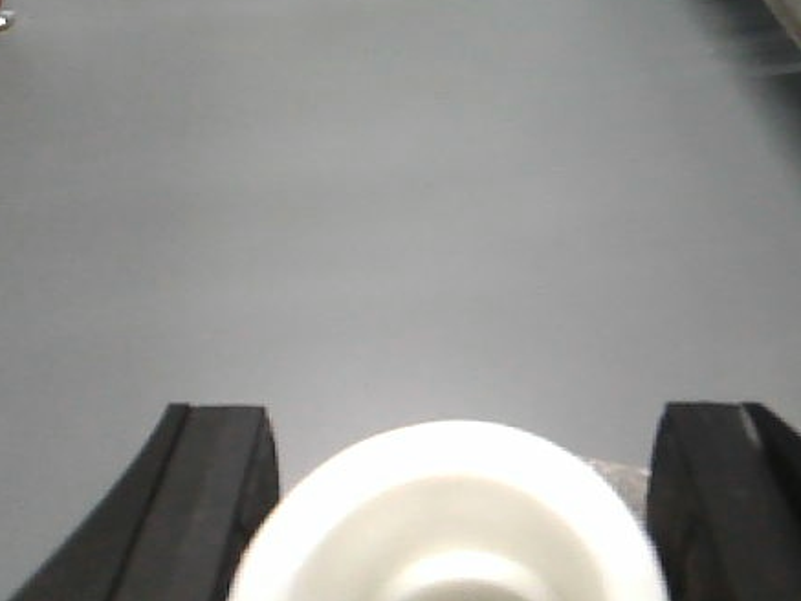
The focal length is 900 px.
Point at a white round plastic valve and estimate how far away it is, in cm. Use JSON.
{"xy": [433, 521], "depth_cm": 11.3}
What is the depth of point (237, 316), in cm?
148.1
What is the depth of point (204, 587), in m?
0.090
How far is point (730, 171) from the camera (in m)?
1.643
